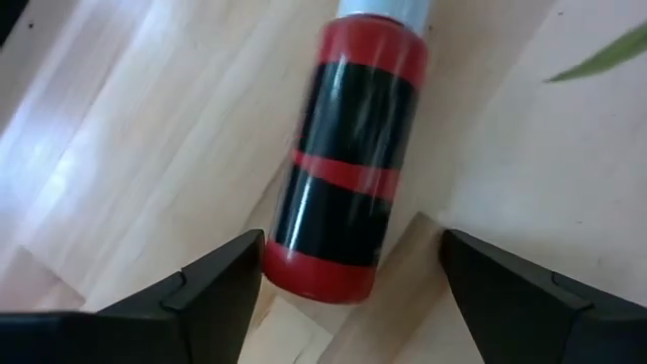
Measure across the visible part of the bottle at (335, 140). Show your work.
Real span ≈ 3.0 cm
Endpoints: (298, 131), (403, 158)
Span in pixels = √((403 - 298)² + (158 - 131)²) = 108 px
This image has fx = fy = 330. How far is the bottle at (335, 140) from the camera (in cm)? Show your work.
Distance = focal length · real span / span in pixels = 330 · 3.0 / 108 = 9.2 cm
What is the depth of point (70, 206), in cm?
13.1
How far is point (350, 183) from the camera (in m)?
0.08
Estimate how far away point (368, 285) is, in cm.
9.0
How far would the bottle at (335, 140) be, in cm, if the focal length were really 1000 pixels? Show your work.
Distance = focal length · real span / span in pixels = 1000 · 3.0 / 108 = 27.8 cm
